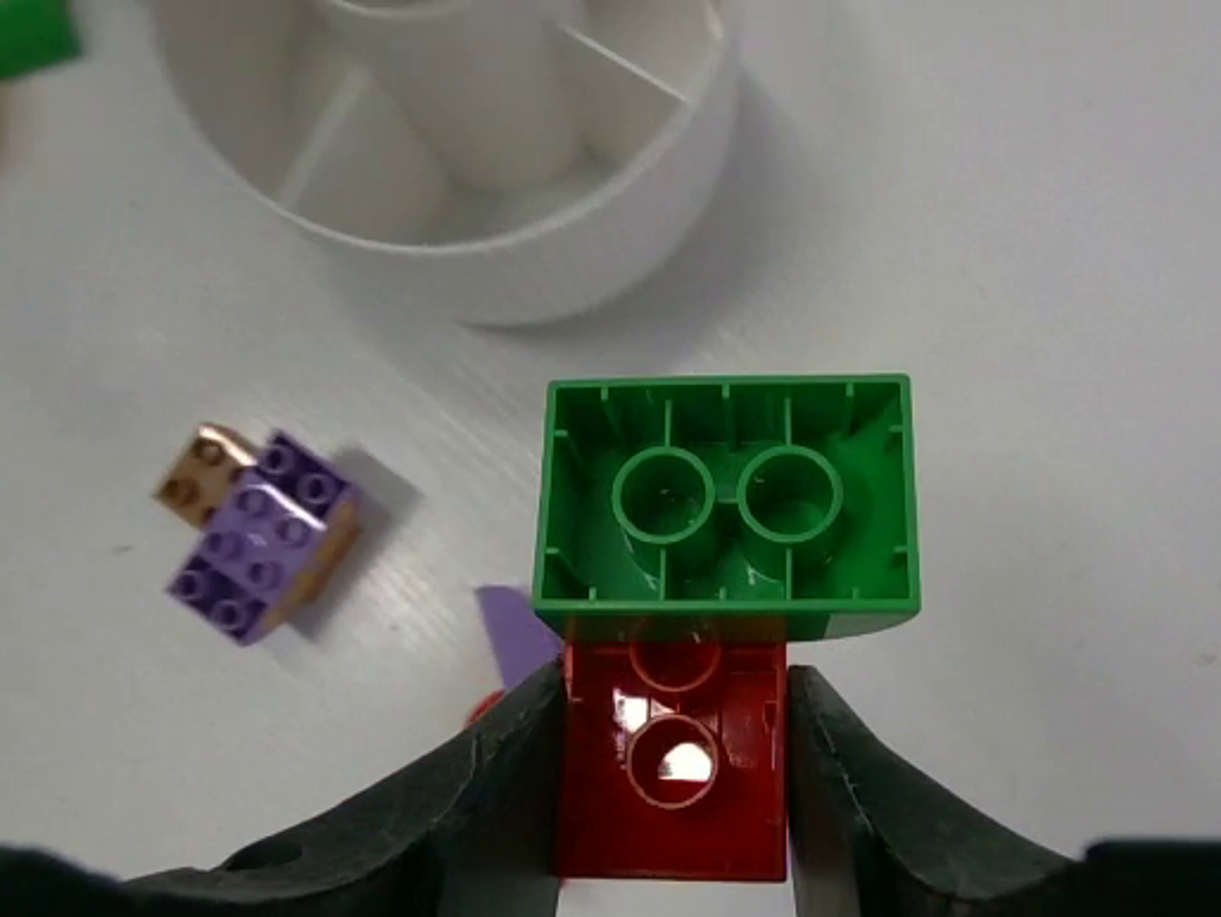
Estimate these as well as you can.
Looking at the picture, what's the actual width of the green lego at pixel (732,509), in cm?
around 4.7 cm
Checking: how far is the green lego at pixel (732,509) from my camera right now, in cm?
around 12.1 cm
